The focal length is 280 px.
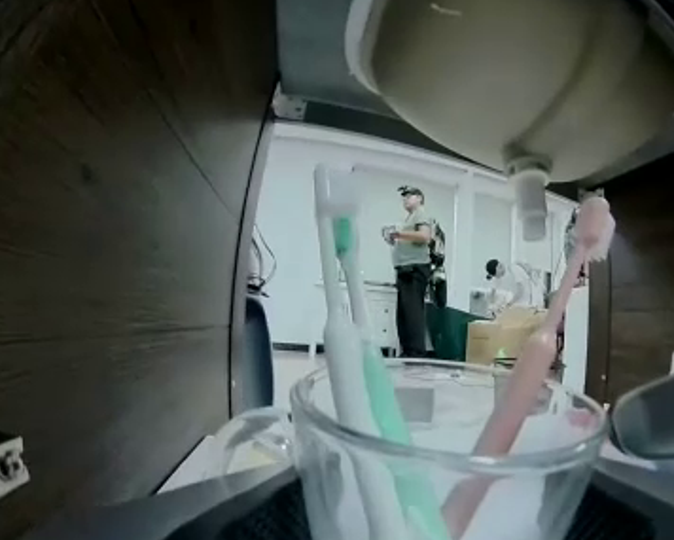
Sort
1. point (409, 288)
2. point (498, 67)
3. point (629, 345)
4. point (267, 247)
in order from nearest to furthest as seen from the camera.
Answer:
1. point (498, 67)
2. point (629, 345)
3. point (409, 288)
4. point (267, 247)

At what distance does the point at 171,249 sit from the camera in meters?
0.230

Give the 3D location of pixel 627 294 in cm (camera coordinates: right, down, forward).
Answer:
(60.1, 2.6, 40.3)

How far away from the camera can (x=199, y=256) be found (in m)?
0.290

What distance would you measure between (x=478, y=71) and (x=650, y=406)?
348 millimetres

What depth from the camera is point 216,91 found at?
26.2 centimetres

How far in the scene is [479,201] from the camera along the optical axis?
4009 millimetres

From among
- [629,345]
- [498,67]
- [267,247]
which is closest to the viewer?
[498,67]

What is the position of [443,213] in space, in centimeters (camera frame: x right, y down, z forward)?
(149.9, -86.7, 397.6)

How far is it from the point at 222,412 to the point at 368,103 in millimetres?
539

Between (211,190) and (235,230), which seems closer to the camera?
(211,190)

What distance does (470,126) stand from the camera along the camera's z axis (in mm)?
331

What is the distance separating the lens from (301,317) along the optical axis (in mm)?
3514

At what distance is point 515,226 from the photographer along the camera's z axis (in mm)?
3927

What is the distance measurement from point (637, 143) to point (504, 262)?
4153mm

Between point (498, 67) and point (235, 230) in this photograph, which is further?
point (235, 230)

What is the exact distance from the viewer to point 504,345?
218.7 cm

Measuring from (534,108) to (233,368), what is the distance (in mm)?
500

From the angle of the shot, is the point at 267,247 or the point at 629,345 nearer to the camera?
the point at 629,345

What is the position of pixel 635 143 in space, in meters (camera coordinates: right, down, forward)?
(0.396, -0.211, 0.258)

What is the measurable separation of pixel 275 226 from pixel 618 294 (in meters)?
3.577

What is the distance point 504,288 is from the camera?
3.247 m

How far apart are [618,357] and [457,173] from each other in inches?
162.14
